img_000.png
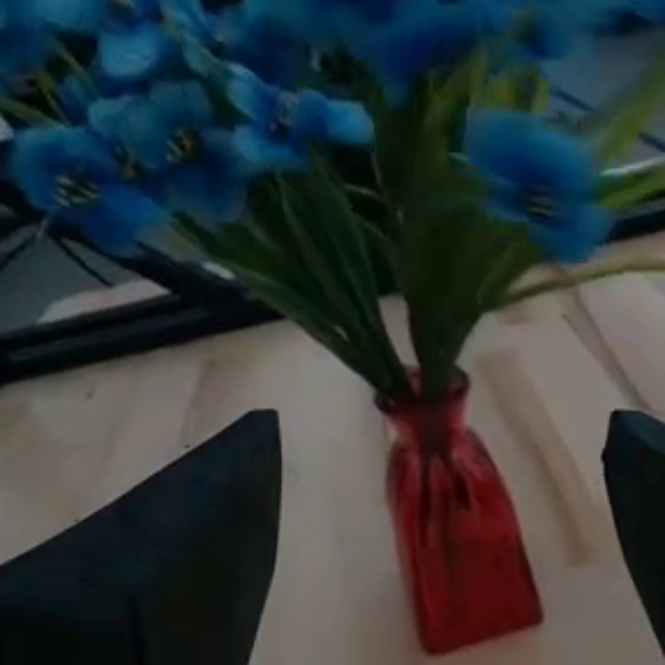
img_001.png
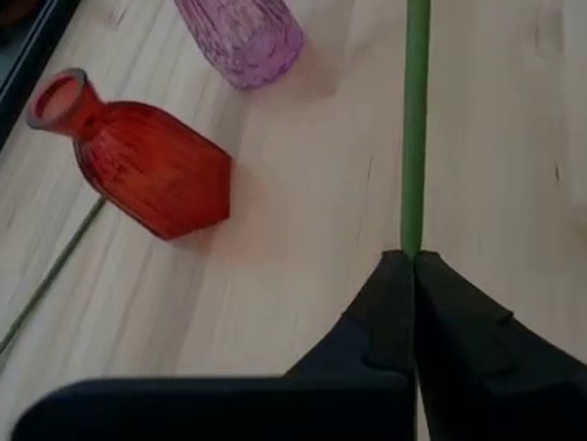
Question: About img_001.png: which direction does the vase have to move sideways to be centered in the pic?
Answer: right

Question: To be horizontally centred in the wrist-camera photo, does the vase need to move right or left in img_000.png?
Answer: left

